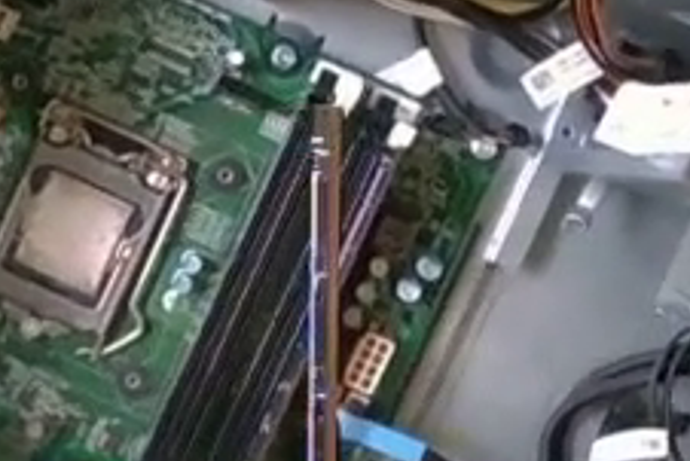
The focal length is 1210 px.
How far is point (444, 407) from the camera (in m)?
0.417
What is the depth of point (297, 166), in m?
0.393
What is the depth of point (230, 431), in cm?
39.5
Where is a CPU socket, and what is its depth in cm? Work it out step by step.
Location: (99, 190)
Edges: (45, 315), (124, 130)
Span in pixels = √((124 - 45)² + (315 - 130)²) = 201 px
Real span ≈ 6.6 cm
Distance = focal length × real span / span in pixels = 1210 × 6.6 / 201 = 39.7 cm
